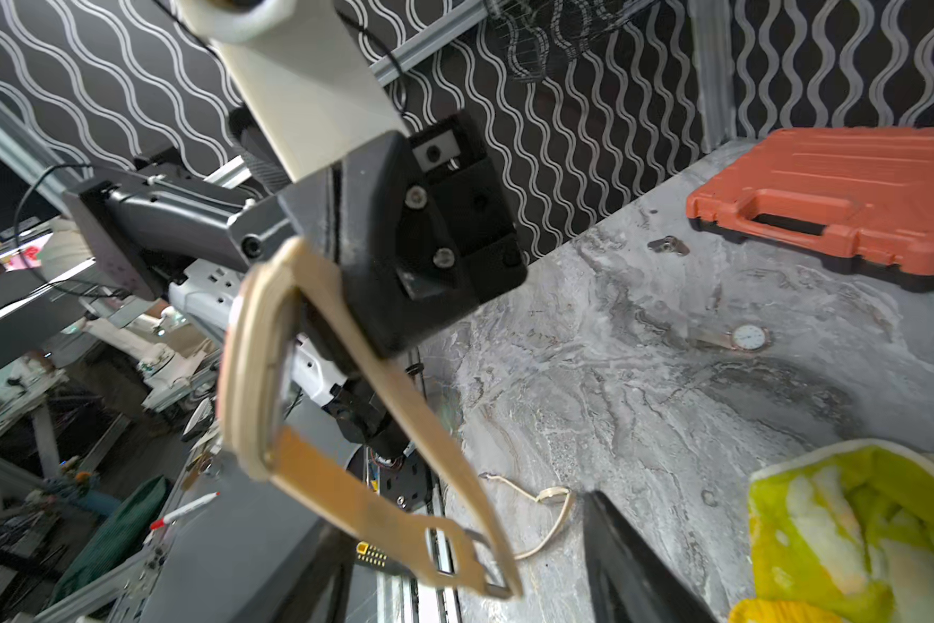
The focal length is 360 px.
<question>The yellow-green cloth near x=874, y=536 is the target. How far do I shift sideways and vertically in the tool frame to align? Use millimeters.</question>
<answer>right: 275, then down: 149</answer>
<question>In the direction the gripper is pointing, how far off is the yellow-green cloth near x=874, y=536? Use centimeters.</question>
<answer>9.4</answer>
